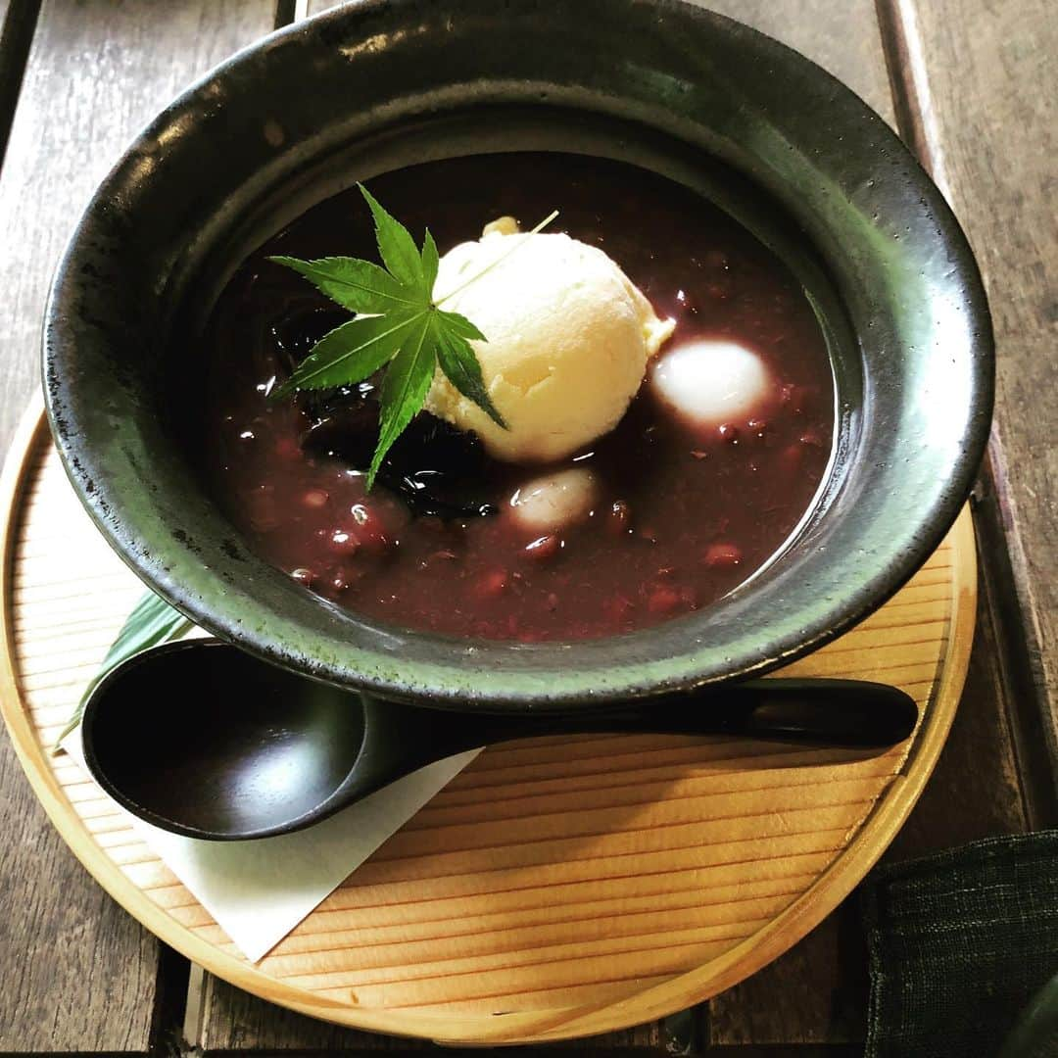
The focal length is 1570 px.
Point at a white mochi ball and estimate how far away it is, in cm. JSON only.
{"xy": [712, 381], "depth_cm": 33.5}
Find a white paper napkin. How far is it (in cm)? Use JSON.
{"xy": [288, 860], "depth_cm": 31.5}
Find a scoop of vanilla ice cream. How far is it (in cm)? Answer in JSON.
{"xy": [545, 341], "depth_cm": 32.7}
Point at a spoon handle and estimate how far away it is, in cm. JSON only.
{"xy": [726, 716], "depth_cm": 31.5}
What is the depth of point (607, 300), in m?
0.330
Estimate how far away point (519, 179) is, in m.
0.358
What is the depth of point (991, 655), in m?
0.364
